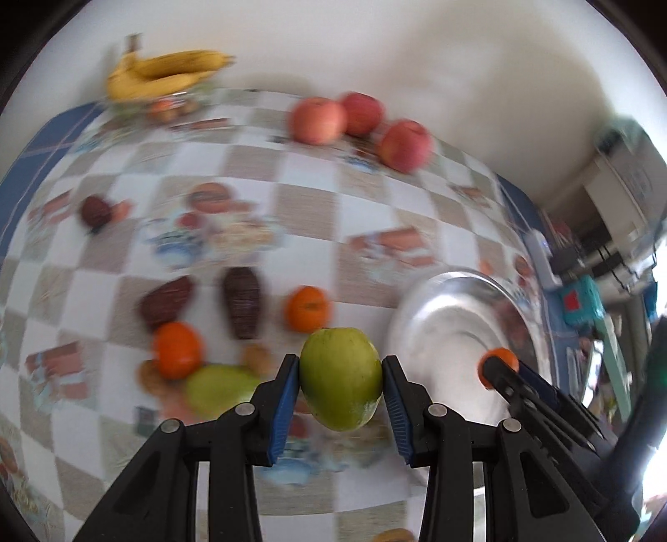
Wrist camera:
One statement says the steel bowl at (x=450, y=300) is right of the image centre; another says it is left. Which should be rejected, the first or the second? the second
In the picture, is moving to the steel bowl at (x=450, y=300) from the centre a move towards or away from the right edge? towards
